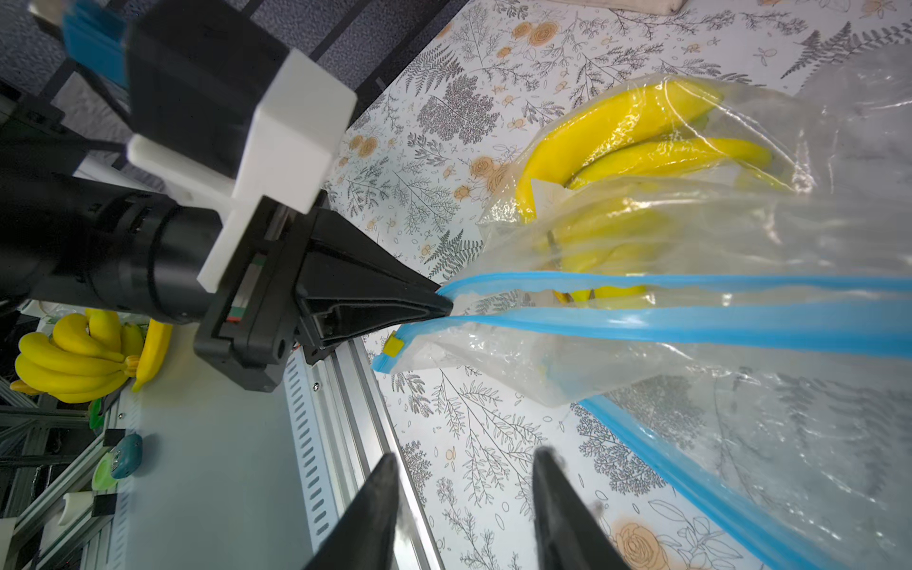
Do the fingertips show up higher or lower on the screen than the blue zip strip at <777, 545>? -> Higher.
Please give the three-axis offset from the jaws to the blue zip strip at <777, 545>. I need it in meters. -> Right by 0.185m; down by 0.122m; forward by 0.043m.
